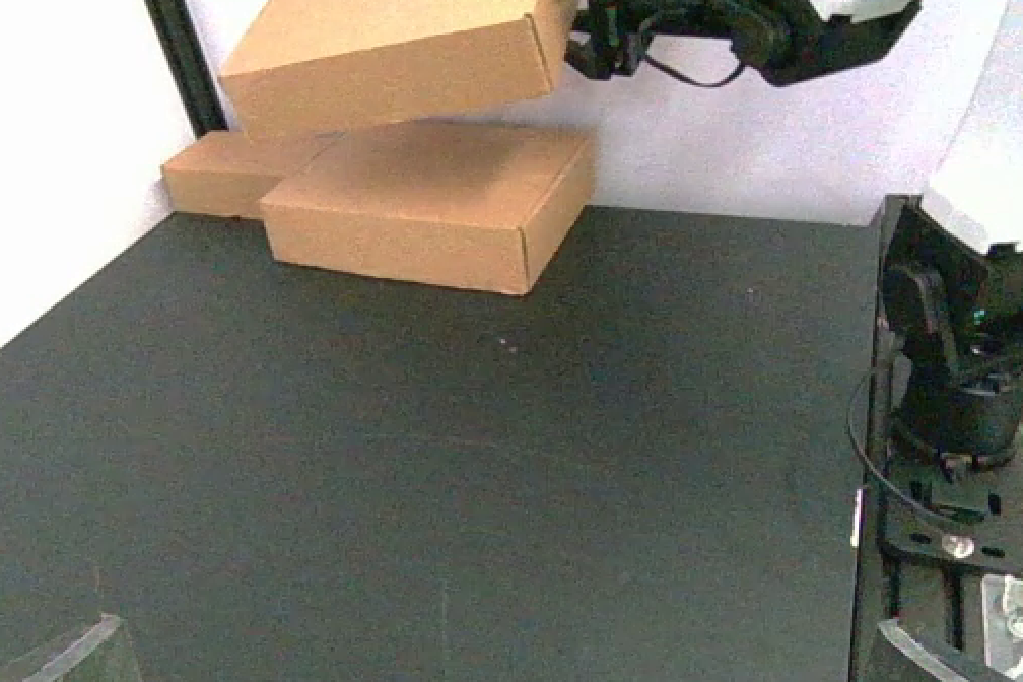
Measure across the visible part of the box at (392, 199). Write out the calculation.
Actual size ≈ 27.9 cm
Edges: (271, 190), (577, 215)
Apparent size = √((577 - 271)² + (215 - 190)²) = 307 px
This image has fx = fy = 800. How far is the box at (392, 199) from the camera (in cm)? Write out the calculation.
Distance = focal length × actual size / apparent size = 800 × 27.9 / 307 = 72.7 cm
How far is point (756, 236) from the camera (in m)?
0.690
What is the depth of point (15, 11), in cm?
69.7
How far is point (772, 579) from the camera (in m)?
0.432
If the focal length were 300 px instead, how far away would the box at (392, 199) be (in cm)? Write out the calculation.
Distance = focal length × actual size / apparent size = 300 × 27.9 / 307 = 27.3 cm
